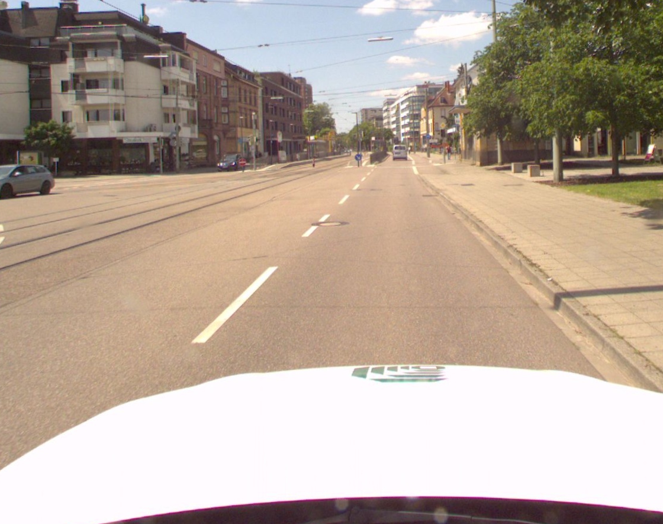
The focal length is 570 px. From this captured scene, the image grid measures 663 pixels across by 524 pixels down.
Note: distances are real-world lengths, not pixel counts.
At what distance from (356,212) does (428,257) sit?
6.19 m

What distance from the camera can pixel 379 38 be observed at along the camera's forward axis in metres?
36.2

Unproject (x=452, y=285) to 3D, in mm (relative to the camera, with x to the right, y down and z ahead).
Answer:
(1387, 240, 6506)

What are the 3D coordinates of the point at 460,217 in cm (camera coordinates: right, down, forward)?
(295, -99, 1277)

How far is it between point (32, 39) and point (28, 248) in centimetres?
5037

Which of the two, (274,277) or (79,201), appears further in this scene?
(79,201)

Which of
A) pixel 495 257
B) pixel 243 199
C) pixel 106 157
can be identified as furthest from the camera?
pixel 106 157

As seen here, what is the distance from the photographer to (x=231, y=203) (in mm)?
18766

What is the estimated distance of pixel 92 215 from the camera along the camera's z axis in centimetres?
1705

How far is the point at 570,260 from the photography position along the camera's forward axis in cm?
686

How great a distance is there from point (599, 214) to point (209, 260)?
277 inches

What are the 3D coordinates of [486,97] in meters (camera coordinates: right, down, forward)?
(8.84, -9.02, 30.64)

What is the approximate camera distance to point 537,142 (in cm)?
3164

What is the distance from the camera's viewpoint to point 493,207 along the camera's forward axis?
13103mm

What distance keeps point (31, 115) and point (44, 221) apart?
43615 mm

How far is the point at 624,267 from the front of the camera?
6.15 metres

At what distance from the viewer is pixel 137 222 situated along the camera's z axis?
14603mm

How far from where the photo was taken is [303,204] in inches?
677

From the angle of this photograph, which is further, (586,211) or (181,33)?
(181,33)

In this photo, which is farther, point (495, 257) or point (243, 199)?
point (243, 199)

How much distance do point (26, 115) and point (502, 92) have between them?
43.8m

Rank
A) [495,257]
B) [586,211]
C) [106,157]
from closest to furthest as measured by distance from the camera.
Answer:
[495,257], [586,211], [106,157]

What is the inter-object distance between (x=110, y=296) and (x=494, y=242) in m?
5.40
